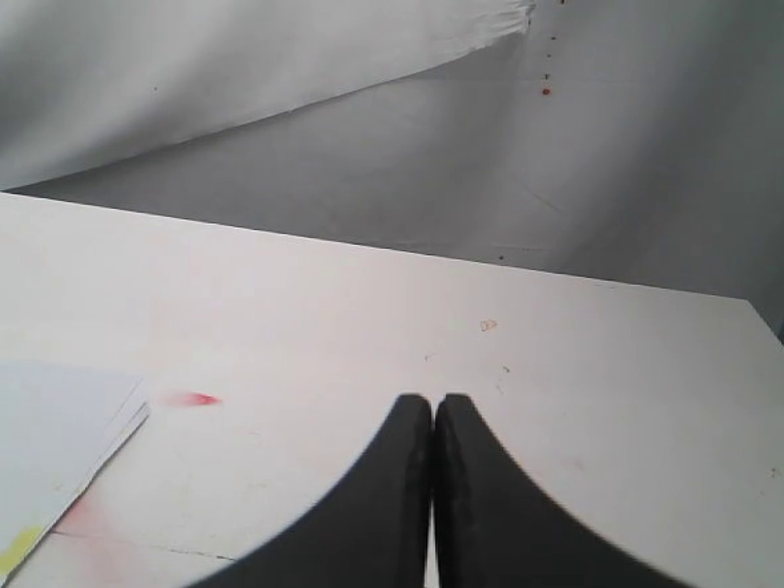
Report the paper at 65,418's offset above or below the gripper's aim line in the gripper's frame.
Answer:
down 5.3 inches
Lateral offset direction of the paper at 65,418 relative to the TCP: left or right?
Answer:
left
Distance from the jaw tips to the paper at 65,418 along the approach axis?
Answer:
9.7 inches
